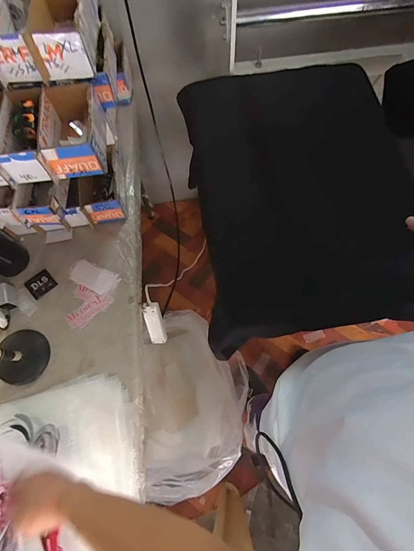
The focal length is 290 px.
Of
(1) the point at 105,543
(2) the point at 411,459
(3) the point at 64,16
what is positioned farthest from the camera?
(3) the point at 64,16

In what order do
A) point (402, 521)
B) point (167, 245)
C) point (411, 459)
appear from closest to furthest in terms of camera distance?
point (402, 521), point (411, 459), point (167, 245)

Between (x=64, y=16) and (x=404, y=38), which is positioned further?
(x=404, y=38)

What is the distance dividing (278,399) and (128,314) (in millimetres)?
352

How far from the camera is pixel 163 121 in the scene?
1.114 metres

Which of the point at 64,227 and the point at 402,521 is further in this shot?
the point at 64,227

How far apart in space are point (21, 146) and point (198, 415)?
80.7cm

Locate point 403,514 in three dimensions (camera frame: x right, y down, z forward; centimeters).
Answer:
(10.3, 12.6, 15.5)

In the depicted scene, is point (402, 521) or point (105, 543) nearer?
point (402, 521)

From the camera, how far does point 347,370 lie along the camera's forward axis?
1.208 feet

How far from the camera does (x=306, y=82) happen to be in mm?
715

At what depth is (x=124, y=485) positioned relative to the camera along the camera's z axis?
532 millimetres

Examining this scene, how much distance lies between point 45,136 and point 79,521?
0.608 m

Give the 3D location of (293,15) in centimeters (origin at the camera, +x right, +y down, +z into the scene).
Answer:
(21.0, -63.3, 71.5)

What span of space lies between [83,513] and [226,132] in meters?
0.782

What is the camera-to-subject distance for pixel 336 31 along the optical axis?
30.92 inches

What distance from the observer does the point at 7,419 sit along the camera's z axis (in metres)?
0.586

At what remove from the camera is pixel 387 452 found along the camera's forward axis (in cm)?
18.8

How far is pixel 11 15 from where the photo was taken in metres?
0.583

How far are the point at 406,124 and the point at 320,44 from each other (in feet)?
1.264

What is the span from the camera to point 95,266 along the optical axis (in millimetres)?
688

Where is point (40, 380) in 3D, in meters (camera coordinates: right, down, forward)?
(-0.346, 0.220, 0.612)

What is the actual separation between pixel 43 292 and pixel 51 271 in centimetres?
5.1
